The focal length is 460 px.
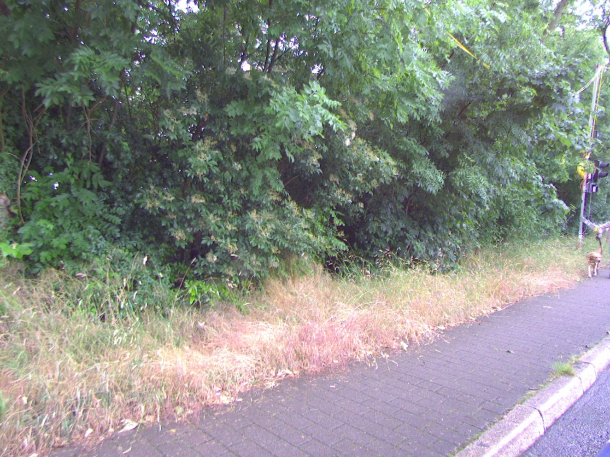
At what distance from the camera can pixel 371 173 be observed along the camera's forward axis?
6.38 meters

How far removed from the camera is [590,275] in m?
11.0

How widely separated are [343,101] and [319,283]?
4.01 meters

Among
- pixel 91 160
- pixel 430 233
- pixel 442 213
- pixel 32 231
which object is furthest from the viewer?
pixel 442 213

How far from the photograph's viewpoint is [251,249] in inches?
208

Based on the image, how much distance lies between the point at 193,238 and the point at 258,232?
4.32 ft

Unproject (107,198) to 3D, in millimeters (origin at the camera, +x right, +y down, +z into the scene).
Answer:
(-2044, -295, 4536)

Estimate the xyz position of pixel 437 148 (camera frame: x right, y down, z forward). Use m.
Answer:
(2.18, -1.28, 7.84)

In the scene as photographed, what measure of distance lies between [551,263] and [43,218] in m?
10.3

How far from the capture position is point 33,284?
12.5ft

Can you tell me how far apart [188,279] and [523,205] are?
10181mm

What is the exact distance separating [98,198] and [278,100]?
2.09 metres

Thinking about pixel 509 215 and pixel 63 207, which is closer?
pixel 63 207

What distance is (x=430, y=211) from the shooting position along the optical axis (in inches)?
412

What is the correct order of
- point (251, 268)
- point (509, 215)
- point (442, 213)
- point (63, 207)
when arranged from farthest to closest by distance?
1. point (509, 215)
2. point (442, 213)
3. point (251, 268)
4. point (63, 207)

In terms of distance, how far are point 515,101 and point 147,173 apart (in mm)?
5936

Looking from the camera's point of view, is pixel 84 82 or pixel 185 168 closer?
pixel 84 82

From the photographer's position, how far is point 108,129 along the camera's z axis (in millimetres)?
4213

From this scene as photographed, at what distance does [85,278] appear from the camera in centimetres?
410

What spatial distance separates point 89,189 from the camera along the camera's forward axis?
4.27 m

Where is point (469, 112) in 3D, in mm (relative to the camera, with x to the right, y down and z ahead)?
(3105, -2139, 9040)

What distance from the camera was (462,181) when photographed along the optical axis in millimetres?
7091

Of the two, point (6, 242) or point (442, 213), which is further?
point (442, 213)
